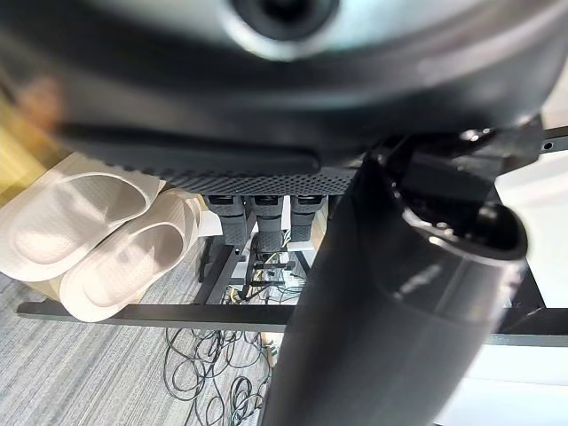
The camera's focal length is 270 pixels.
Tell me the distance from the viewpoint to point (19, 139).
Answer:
Looking through the camera, point (19, 139) is about 0.298 m away.
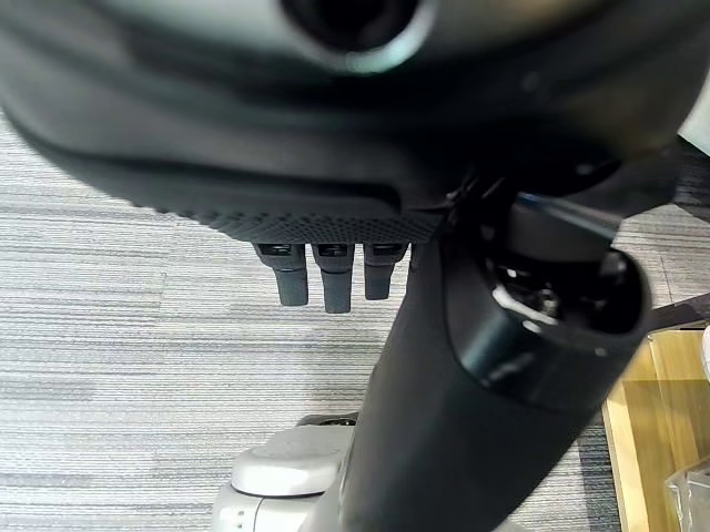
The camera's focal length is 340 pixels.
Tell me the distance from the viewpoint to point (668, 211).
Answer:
Looking through the camera, point (668, 211) is about 0.658 m away.
